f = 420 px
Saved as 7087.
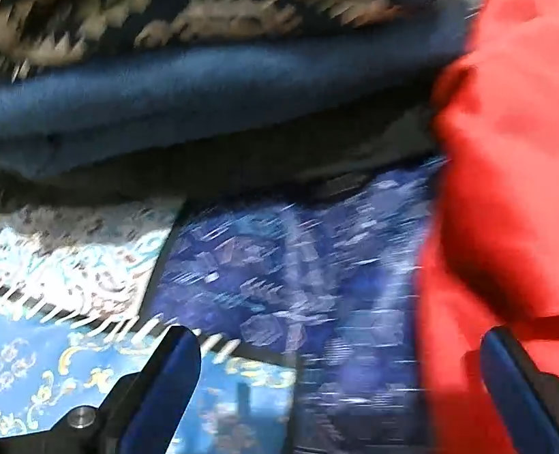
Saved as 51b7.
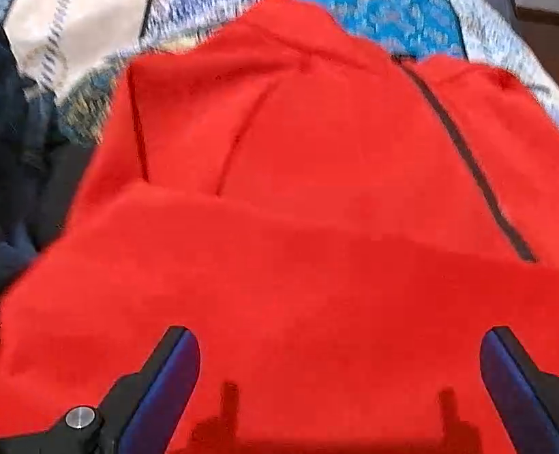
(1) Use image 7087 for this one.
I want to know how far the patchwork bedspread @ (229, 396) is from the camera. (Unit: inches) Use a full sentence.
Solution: The patchwork bedspread @ (229, 396) has a depth from the camera of 6.3 in.
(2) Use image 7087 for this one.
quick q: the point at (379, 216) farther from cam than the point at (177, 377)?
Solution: Yep.
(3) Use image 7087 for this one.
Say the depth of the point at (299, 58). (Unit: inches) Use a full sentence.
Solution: The z-distance from the camera to the point at (299, 58) is 5.1 in.
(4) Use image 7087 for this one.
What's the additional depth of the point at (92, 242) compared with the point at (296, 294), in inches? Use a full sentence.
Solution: The depth of the point at (92, 242) exceeds that of the point at (296, 294) by 1.2 in.
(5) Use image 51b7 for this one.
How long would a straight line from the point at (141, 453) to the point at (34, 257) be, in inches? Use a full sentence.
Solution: The point at (34, 257) lies at a distance from the point at (141, 453) of about 6.0 in.
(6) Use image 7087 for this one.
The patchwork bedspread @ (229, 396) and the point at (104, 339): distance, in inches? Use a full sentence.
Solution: In the real scene, the patchwork bedspread @ (229, 396) and the point at (104, 339) are separated by 2.6 in, point to point.
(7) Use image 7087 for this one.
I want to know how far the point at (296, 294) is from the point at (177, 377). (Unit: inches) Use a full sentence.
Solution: The straight-line distance between the point at (296, 294) and the point at (177, 377) is 3.5 in.
